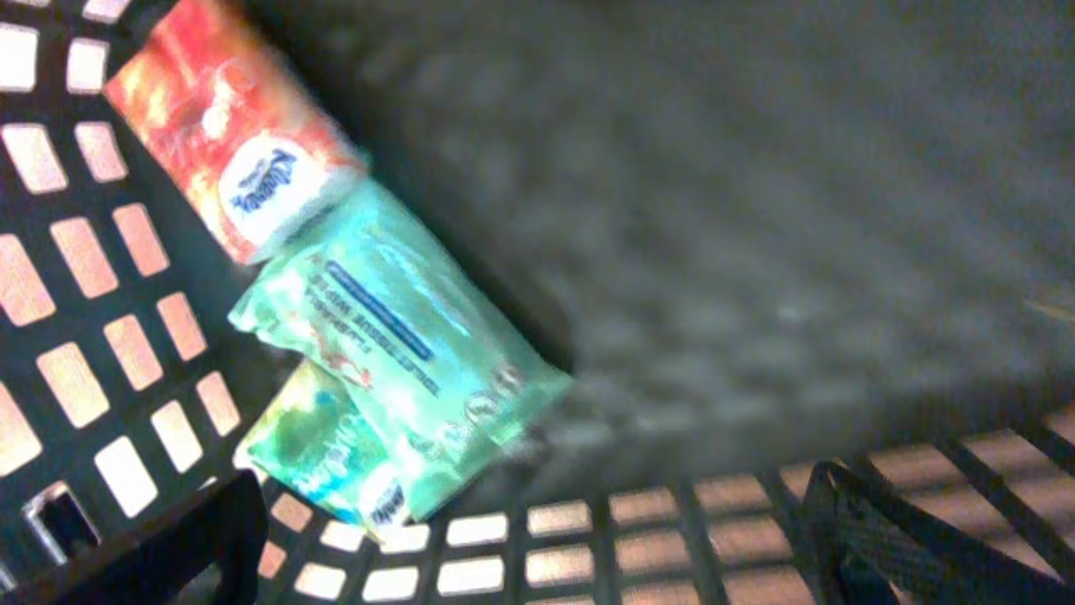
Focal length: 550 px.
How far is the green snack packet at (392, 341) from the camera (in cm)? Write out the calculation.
Actual span ≈ 11.1 cm
Edge pixels: (298, 240), (496, 453)
Span in the image = √((496 - 298)² + (453 - 240)²) = 291 px
Distance from the camera = focal length × actual span / span in the image = 550 × 11.1 / 291 = 21.0 cm
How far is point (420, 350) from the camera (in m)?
0.20
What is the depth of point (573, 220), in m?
0.21
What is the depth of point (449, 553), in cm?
22.9
